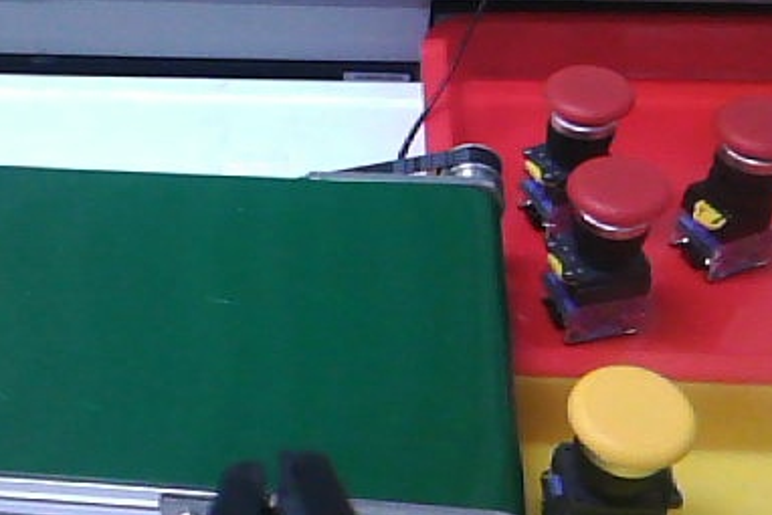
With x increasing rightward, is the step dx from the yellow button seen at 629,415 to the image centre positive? no
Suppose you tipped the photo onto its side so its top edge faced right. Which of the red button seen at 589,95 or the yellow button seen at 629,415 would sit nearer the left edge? the yellow button
